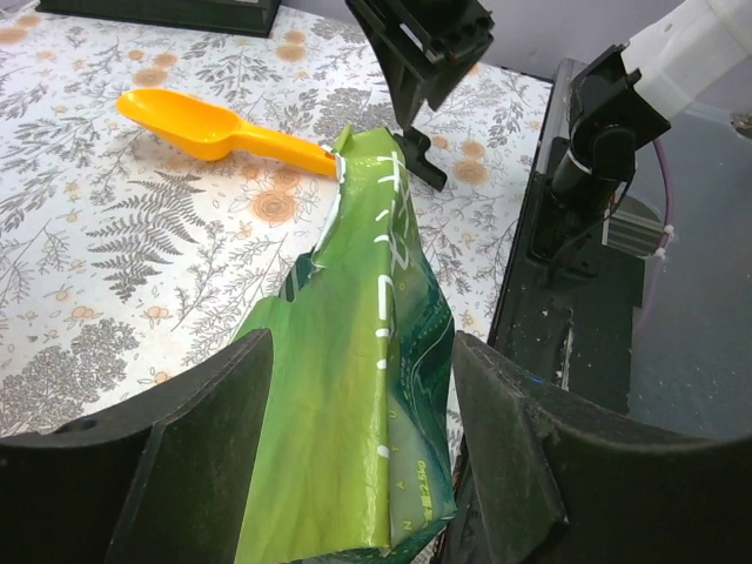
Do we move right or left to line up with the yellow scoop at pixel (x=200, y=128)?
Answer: left
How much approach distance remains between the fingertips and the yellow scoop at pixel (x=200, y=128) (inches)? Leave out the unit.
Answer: 13.0
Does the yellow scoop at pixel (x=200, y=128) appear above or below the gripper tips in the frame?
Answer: above
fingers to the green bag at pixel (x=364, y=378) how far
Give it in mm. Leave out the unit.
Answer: 18
